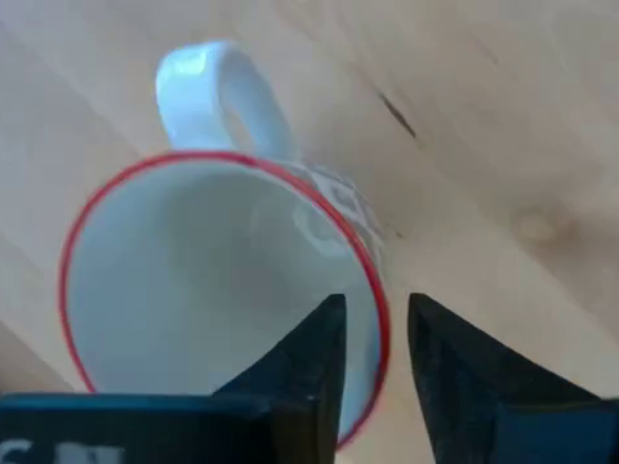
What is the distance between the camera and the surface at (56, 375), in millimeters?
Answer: I'd say 256 mm.
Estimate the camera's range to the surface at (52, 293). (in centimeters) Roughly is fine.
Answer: It's 24 cm away.
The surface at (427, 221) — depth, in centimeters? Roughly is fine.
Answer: Maybe 19 cm.
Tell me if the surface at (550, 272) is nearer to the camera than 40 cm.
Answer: yes
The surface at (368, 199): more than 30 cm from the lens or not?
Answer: no
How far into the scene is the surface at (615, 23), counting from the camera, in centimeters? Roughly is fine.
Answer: 15 cm, roughly.
